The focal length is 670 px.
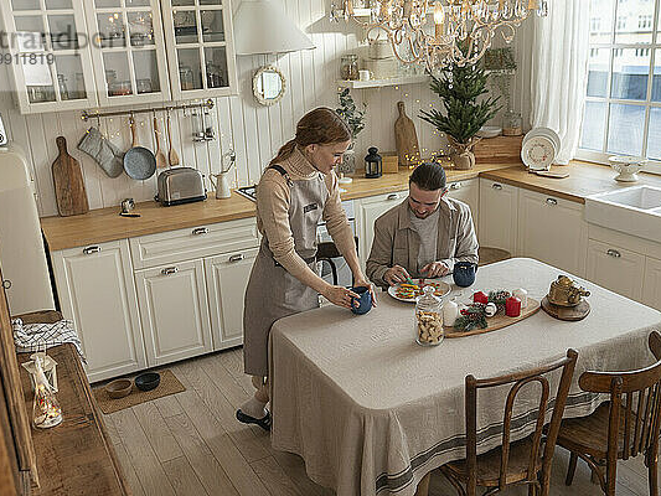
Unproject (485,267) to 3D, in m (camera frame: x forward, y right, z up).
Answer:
(3.10, 0.72, -0.09)

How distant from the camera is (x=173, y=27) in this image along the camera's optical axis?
12.2 feet

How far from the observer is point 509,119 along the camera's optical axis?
493 cm

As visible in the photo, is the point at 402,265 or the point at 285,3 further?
the point at 285,3

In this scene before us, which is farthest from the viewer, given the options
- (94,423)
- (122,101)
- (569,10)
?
(569,10)

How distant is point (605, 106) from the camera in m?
4.62

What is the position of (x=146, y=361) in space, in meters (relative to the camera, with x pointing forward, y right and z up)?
(3.86, -1.05, -0.65)

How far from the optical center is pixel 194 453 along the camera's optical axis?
3.13m

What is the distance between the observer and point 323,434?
2.29 metres

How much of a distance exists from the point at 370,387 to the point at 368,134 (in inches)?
121

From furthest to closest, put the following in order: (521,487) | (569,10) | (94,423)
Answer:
(569,10)
(521,487)
(94,423)

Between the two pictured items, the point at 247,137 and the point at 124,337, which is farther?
the point at 247,137

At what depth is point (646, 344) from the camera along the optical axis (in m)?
2.41

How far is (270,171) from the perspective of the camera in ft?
8.75

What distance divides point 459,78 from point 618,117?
1.10m

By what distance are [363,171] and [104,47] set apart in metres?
1.98

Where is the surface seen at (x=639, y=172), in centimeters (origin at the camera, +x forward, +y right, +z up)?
(432, 199, 48)

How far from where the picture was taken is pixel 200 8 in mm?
3797

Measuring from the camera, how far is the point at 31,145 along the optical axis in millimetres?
3827

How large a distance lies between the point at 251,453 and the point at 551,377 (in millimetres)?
1465

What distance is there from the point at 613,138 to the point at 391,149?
60.9 inches

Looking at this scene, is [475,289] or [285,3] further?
[285,3]

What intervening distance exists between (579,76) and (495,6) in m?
1.91
